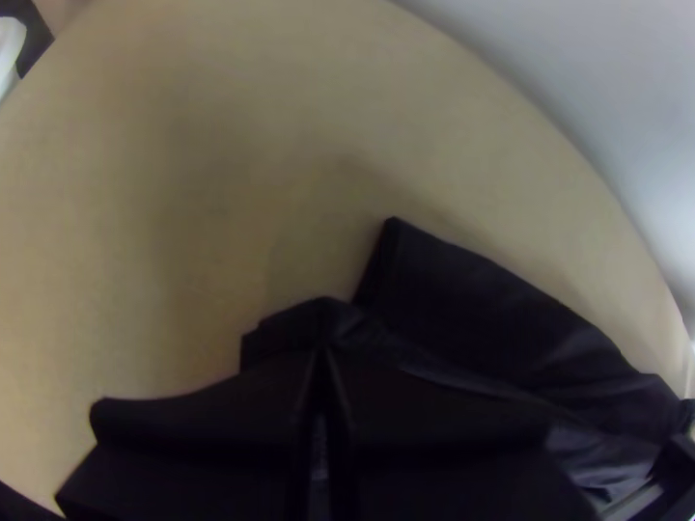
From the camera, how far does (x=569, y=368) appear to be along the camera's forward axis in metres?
0.187

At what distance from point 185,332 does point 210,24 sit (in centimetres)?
18.2

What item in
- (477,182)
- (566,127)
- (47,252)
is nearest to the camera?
(47,252)

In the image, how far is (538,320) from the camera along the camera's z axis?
182 millimetres

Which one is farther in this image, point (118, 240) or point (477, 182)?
point (477, 182)

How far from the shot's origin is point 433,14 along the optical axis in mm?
283

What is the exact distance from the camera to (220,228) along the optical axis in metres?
0.145

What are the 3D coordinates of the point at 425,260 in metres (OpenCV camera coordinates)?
(0.040, 0.000, 0.167)

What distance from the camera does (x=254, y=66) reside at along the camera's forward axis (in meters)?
0.159

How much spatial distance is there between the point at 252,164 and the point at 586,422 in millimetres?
287

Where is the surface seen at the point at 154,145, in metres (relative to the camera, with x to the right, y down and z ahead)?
(-0.096, -0.059, 0.140)

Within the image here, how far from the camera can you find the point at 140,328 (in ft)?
0.424

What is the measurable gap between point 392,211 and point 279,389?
4.86 inches

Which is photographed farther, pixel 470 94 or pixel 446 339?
pixel 470 94

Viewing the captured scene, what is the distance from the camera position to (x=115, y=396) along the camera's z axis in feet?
0.397

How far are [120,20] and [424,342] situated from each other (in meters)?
0.279

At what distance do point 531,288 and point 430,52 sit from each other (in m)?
0.170

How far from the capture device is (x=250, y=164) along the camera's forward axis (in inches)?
6.00

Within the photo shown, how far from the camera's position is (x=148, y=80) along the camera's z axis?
5.58 inches

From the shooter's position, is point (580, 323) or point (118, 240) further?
point (580, 323)

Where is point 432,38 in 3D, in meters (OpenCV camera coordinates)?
(0.066, -0.161, 0.198)

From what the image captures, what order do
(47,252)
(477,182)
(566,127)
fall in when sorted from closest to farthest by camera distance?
(47,252)
(477,182)
(566,127)

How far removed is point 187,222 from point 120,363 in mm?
76
